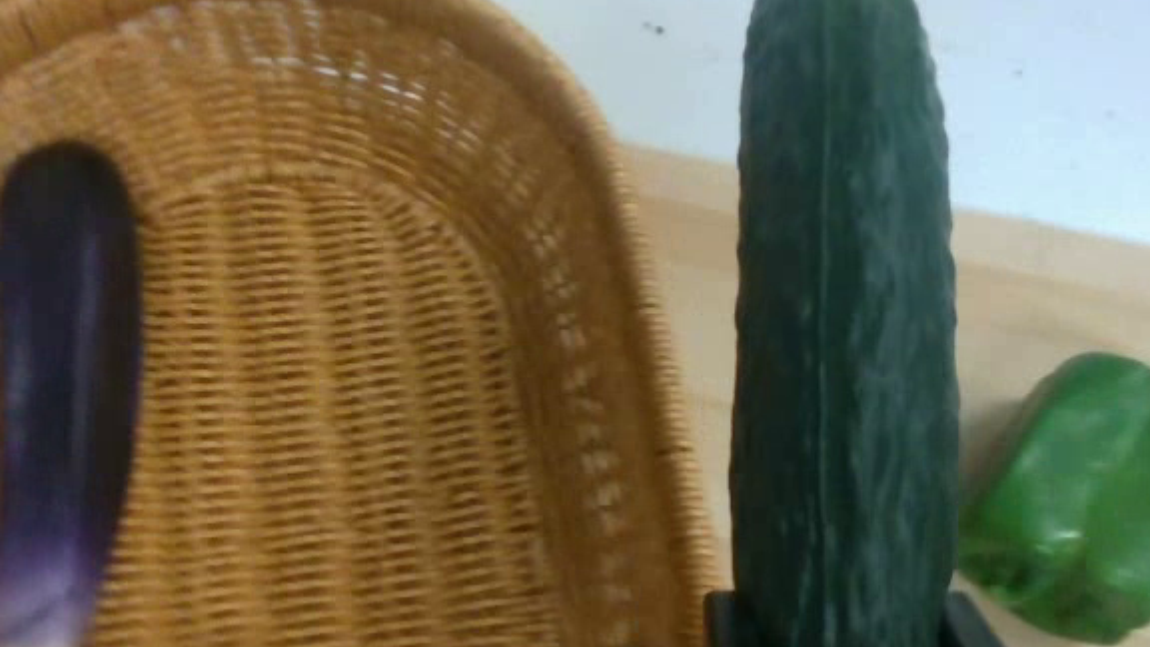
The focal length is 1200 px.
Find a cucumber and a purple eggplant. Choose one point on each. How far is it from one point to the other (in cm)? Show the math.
Cucumber: pixel (845, 410), depth ≈ 15.3 cm
Purple eggplant: pixel (68, 226), depth ≈ 38.6 cm
Gap in the image plane ≈ 21.6 cm
Depth gap = 38.6 − 15.3 = 23.3 cm
Total distance = √(gap in the image plane² + depth gap²) = √(21.6² + 23.3²) = 31.8 cm
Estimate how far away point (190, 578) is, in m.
0.388
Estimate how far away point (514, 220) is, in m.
0.413
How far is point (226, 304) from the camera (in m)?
0.415
